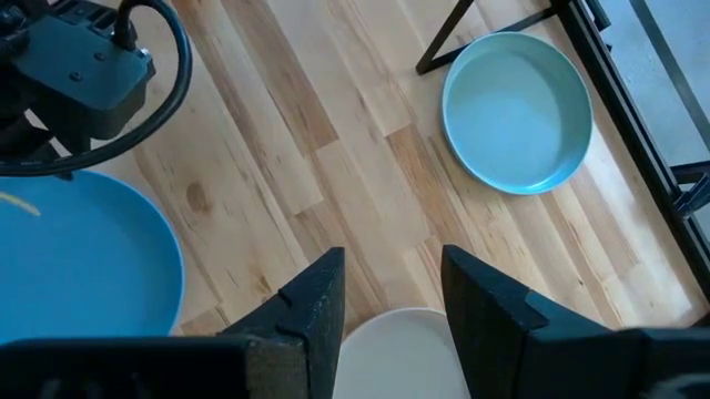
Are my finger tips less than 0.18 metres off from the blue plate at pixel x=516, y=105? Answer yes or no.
No.

